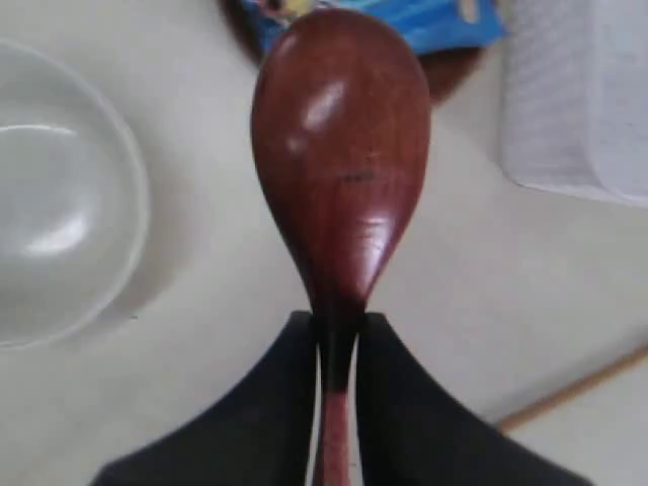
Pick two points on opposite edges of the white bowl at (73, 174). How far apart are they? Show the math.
Real size: about 12.1 cm
Edge pixels: (74, 73), (74, 329)
Size in the image = 329 - 73 = 256 px
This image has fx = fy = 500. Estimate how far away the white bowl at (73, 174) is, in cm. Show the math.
Distance from the camera = focal length * real size / size in the image = 500 * 12.1 / 256 = 23.6 cm
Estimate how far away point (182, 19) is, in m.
0.26
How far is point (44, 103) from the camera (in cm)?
25.0
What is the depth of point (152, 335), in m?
0.26
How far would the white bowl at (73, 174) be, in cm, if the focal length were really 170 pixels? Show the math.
Distance from the camera = focal length * real size / size in the image = 170 * 12.1 / 256 = 8.0 cm
